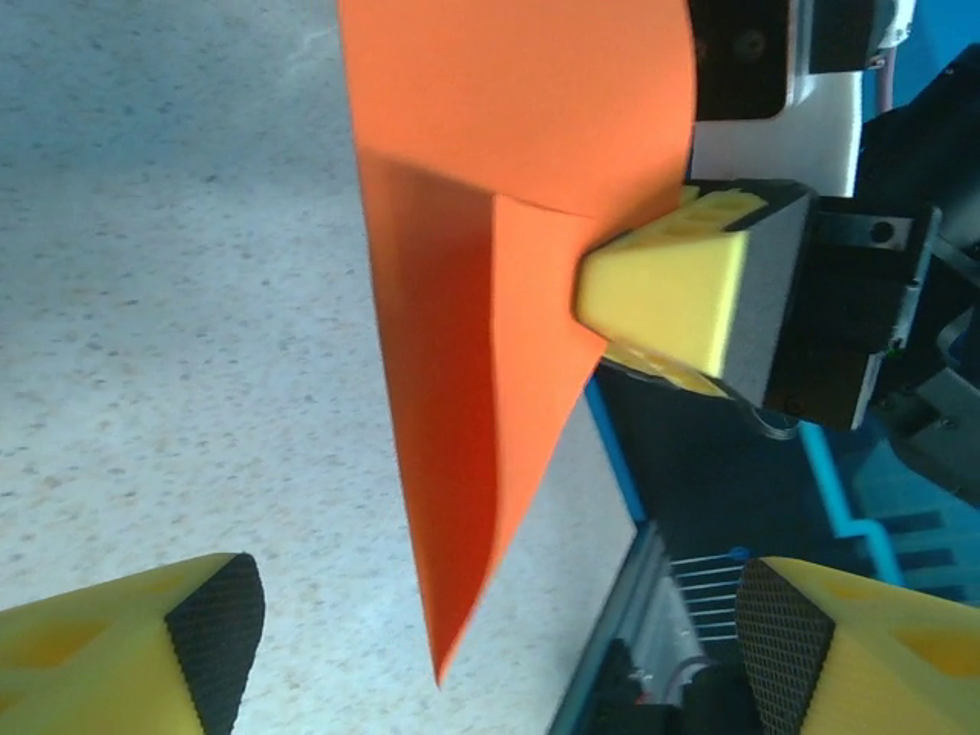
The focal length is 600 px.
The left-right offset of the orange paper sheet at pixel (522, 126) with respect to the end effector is 0.4 centimeters to the right.
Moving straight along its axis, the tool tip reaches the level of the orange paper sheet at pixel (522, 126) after 5.9 centimeters.
